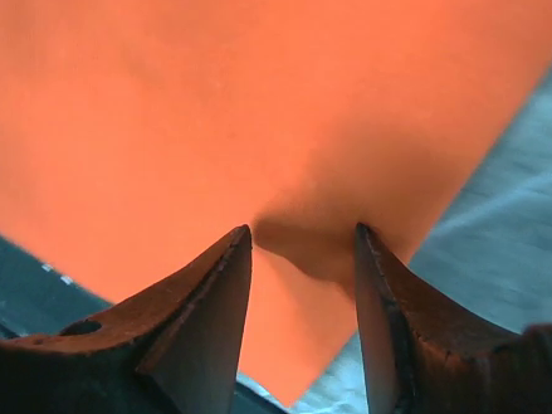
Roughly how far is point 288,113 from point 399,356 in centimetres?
8.5

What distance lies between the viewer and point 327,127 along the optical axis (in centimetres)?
13.4

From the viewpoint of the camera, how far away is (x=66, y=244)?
22.3 centimetres

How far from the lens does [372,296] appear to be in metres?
0.102

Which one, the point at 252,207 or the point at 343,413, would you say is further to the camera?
the point at 343,413

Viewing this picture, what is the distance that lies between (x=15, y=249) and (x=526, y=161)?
0.227m

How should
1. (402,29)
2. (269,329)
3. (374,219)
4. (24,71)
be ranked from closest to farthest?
(402,29)
(374,219)
(24,71)
(269,329)

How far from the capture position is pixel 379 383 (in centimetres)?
8.8

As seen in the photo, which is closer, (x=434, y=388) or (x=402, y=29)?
(x=434, y=388)

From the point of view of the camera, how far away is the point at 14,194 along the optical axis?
21.8 centimetres

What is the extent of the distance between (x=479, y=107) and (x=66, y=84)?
132 mm

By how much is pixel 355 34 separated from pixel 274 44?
0.022 metres

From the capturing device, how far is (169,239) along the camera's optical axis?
191mm

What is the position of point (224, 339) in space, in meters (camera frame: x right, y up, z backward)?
(-0.011, -0.029, -0.111)

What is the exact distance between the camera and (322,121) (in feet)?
0.439

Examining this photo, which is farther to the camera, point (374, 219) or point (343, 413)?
point (343, 413)

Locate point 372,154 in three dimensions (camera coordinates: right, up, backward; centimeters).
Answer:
(2.6, 1.4, -13.3)

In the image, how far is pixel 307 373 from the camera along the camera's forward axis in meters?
0.200

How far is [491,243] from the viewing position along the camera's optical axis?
0.132 meters

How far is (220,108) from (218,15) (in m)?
0.027

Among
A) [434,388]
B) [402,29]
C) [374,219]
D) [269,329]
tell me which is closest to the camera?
[434,388]

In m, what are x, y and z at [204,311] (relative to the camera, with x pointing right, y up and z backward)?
(-0.013, -0.019, -0.094)

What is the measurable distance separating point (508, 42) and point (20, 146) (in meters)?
0.178
